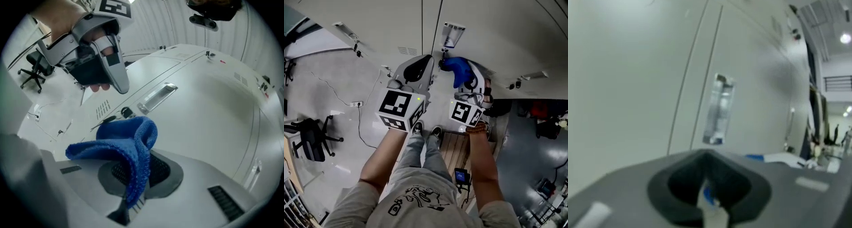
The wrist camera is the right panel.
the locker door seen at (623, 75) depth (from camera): 9.3 cm
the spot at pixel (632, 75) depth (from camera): 9.8 cm
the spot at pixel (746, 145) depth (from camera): 20.1 cm
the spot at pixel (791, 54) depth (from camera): 28.0 cm
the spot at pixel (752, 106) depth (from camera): 19.5 cm
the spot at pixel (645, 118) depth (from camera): 11.3 cm
